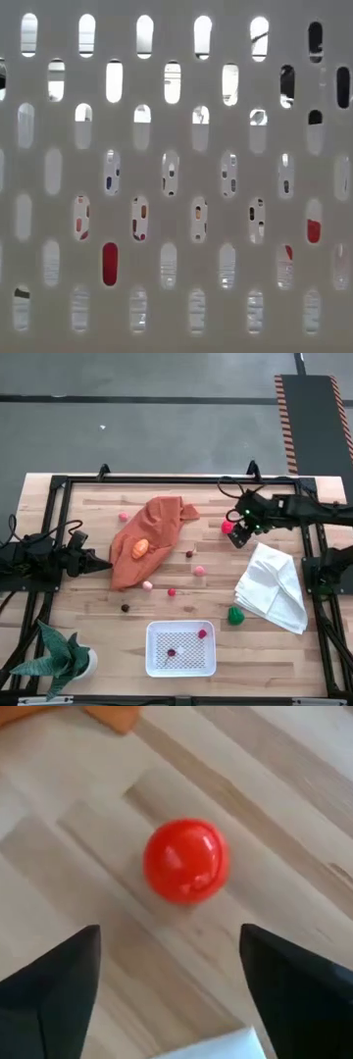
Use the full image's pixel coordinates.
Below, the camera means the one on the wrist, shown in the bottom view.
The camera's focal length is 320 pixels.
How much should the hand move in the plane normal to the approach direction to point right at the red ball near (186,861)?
0.6 inches to the right / 0.1 inches up
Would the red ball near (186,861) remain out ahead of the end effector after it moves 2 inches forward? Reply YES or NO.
YES
